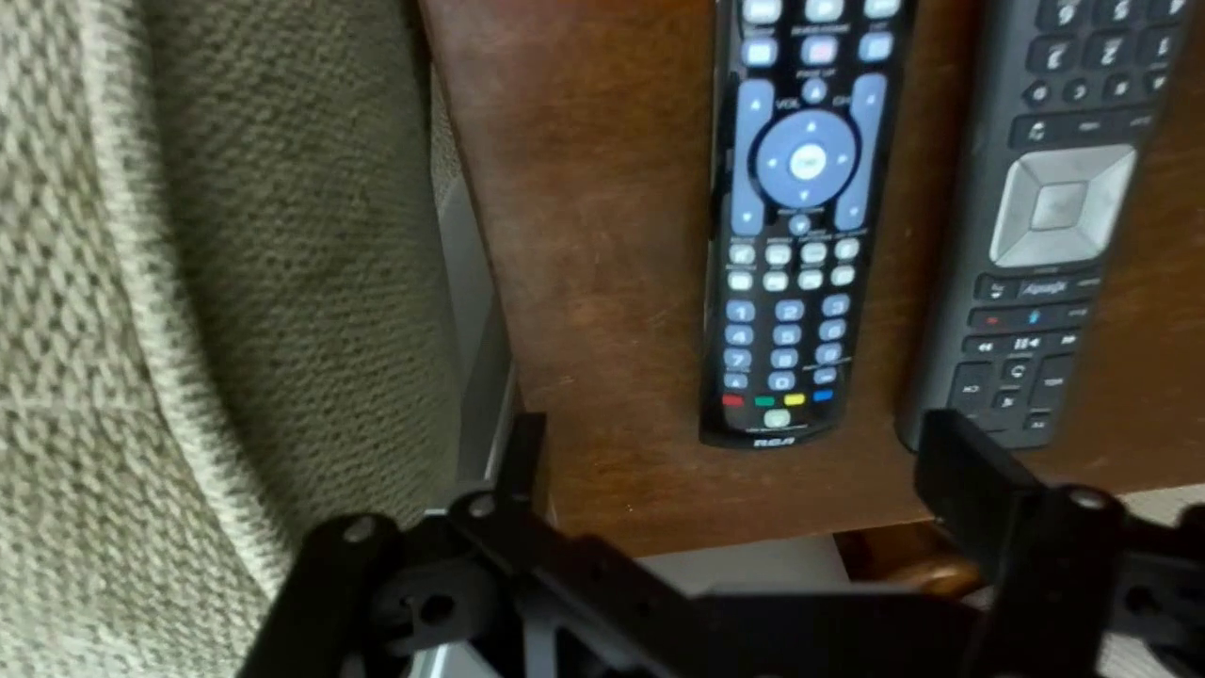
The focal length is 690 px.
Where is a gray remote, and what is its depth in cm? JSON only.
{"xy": [1060, 206], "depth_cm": 18.9}
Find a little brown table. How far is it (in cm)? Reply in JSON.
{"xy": [602, 235], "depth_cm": 21.7}
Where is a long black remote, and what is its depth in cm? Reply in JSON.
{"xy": [791, 244], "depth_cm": 19.0}
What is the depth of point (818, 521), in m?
0.289
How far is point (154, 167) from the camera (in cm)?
10.6
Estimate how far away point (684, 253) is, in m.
0.221
